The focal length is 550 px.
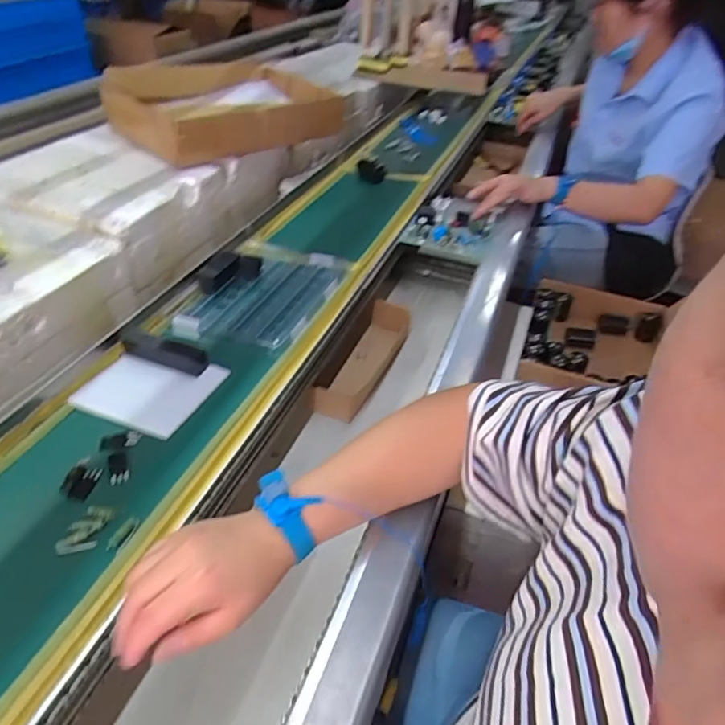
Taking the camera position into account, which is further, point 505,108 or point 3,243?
point 505,108

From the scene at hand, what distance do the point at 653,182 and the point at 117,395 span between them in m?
0.979

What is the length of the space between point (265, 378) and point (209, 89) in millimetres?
727

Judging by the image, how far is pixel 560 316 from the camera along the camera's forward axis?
1101mm

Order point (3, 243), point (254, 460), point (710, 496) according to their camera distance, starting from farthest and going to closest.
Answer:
point (3, 243) → point (254, 460) → point (710, 496)

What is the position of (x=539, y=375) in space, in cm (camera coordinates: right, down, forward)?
(29.5, 2.2, 90.8)

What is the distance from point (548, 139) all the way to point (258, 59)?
37.97 inches

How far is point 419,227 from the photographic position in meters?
0.896

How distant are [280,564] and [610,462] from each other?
22.8cm

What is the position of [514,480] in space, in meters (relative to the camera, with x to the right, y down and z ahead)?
(0.109, 0.085, 0.392)

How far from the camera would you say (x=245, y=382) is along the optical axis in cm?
58.3

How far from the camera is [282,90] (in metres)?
1.095

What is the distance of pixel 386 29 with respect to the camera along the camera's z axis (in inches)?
84.64

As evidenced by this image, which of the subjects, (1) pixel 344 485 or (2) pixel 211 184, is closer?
(1) pixel 344 485

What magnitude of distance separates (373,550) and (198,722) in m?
0.195

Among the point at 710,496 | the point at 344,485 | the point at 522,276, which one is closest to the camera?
the point at 710,496

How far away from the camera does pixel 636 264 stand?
1.261m

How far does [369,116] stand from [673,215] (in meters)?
0.773

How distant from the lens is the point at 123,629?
349 millimetres

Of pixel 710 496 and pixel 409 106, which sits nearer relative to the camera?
pixel 710 496

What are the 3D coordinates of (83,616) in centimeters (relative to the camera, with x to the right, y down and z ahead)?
(-19.8, 18.1, 38.9)

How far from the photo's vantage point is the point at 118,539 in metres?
0.430

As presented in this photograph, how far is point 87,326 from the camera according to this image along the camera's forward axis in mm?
661
